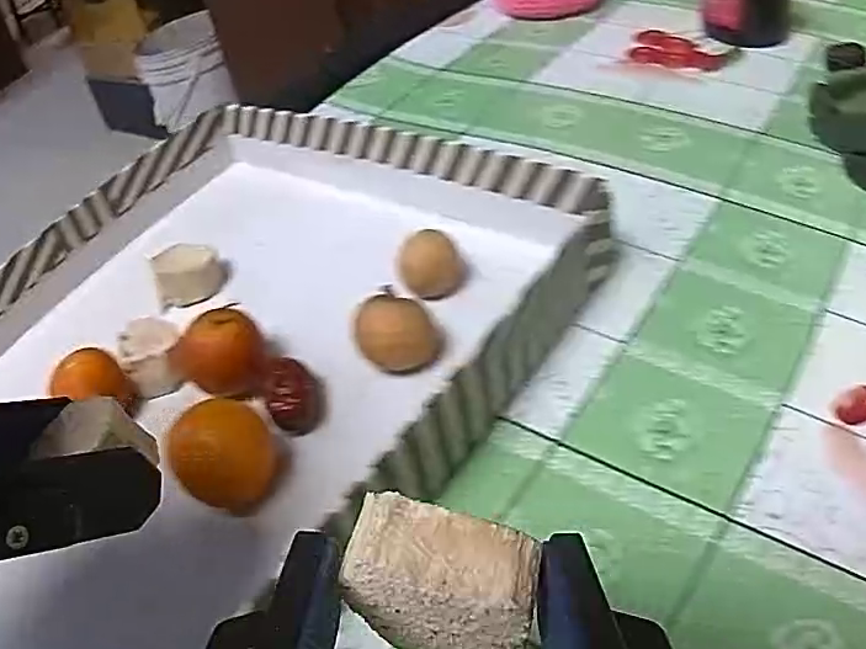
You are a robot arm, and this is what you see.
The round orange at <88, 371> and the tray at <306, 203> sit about 136 millimeters from each other.
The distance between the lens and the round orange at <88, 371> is 254 millimeters.
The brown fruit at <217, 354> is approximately 31 millimeters in width.
